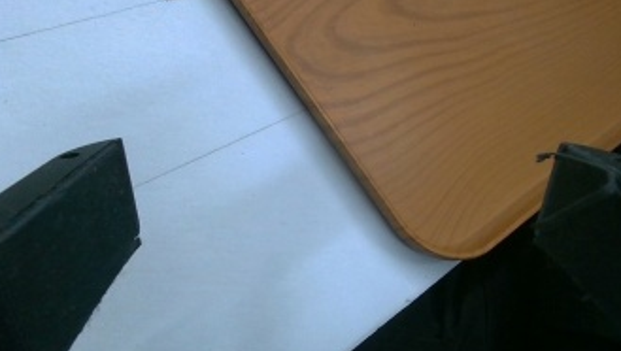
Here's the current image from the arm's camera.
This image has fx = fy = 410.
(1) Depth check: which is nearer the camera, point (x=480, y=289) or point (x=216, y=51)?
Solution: Point (x=216, y=51).
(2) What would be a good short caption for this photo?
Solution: Gripper near a wooden tray
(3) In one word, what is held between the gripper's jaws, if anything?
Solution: Nothing
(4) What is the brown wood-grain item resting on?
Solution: A white surface
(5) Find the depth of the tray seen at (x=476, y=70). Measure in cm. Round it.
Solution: Approximately 26 cm.
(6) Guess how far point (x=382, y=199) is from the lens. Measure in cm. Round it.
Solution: Approximately 19 cm.
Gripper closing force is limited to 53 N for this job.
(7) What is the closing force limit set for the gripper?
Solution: 53 N
